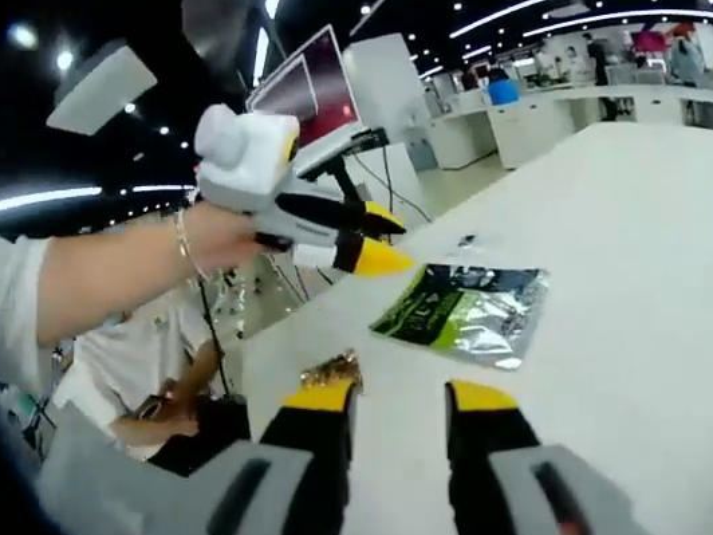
> What is the direct line distance between the surface at (169, 284) and the surface at (532, 400)? (in centimeters) Roughly is fine. Answer in JSON.
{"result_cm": 31}
> What is the direct line distance between the surface at (192, 310) and the surface at (176, 154)? (in centimeters) Roughly is fine. Answer in JSON.
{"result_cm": 502}
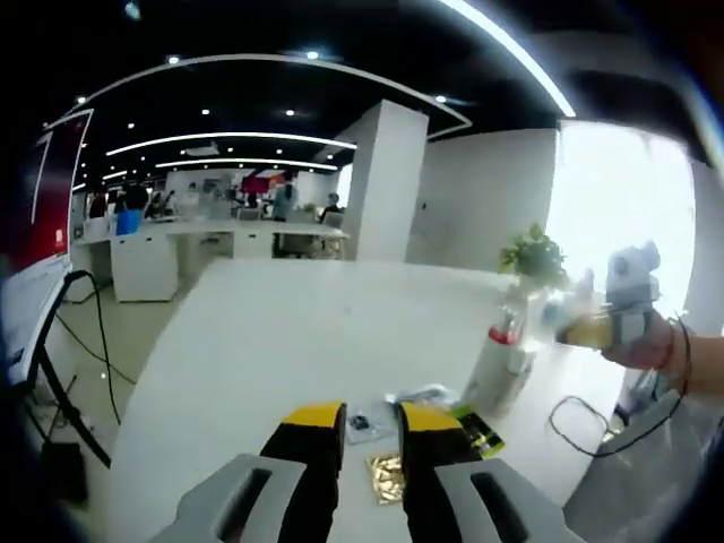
> What is the direct line distance between the surface at (473, 130) and the surface at (442, 199)? (in centimeters) Roughly is fine. Answer in JSON.
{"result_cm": 110}
> What is the direct line distance between the surface at (558, 163) and the surface at (421, 207)? (in centimeters) Roughly is fine. Answer in JSON.
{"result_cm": 216}
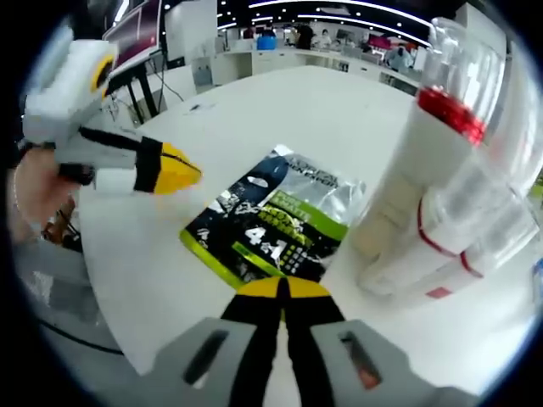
> What is the direct line distance between the surface at (388, 71) and the surface at (276, 127)? (in centimeters) Roughly is fine. Answer in JSON.
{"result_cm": 247}
> What is the direct line distance between the surface at (356, 85) and the surface at (226, 60)? (in centimeters) Roughly is fine. Answer in JSON.
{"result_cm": 334}
